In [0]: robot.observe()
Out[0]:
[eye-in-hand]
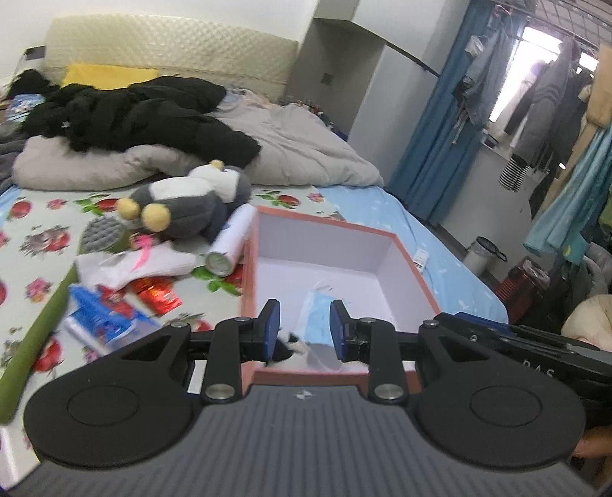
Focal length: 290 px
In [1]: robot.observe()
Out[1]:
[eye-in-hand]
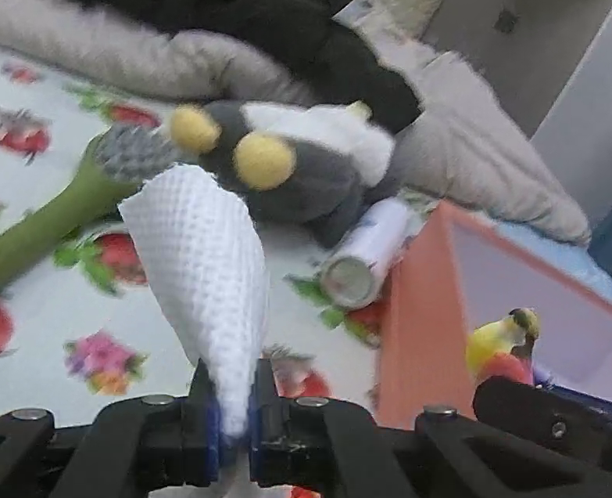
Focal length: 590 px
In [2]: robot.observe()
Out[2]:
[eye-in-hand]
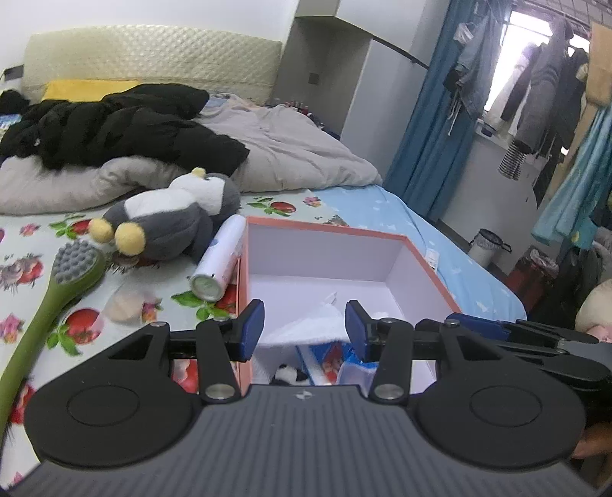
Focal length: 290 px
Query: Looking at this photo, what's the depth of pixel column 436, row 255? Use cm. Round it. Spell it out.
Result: Seventy-five centimetres.
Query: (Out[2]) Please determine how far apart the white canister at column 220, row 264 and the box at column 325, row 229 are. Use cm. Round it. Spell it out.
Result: Nineteen centimetres.
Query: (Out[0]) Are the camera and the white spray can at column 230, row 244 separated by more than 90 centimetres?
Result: No.
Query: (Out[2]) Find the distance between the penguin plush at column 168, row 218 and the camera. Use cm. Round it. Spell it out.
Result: Forty-two centimetres.
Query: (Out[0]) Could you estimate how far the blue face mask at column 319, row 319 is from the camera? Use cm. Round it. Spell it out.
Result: Fifty centimetres.
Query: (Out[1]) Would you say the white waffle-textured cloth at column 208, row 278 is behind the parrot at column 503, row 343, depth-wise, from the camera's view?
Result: No.
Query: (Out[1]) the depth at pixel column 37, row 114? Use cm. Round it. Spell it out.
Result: Fifty-eight centimetres.
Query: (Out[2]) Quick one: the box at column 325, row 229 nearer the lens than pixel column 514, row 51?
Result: Yes.
